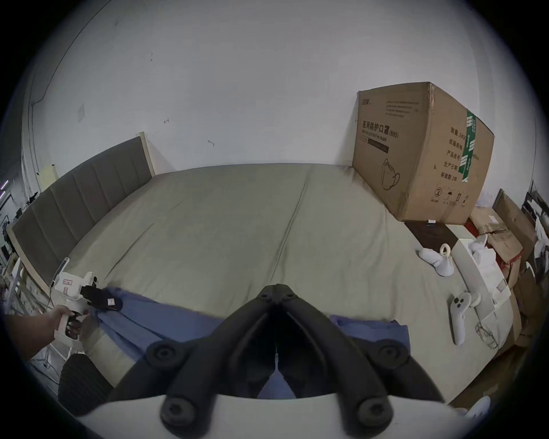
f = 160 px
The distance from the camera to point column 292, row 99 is 76.3 centimetres.
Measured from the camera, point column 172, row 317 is 24.5 centimetres away.
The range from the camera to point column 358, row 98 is 70.1 centimetres.
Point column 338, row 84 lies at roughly 67.1 centimetres from the camera.
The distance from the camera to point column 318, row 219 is 49.9 centimetres.
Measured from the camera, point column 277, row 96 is 75.7 centimetres away.
